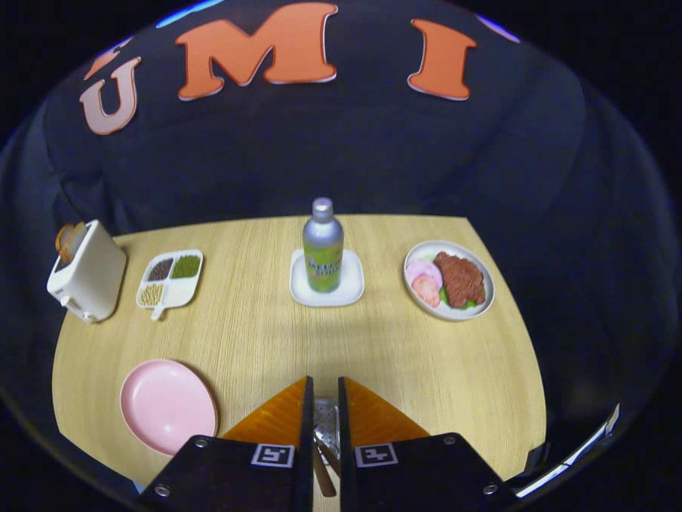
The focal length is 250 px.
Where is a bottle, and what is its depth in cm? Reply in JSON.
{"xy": [323, 245], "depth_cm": 33.5}
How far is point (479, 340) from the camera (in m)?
0.368
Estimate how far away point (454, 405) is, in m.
0.307
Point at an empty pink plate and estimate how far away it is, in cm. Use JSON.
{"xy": [168, 405], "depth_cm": 30.2}
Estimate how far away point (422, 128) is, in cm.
42.6
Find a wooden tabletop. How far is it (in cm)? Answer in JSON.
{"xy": [260, 332], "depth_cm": 40.0}
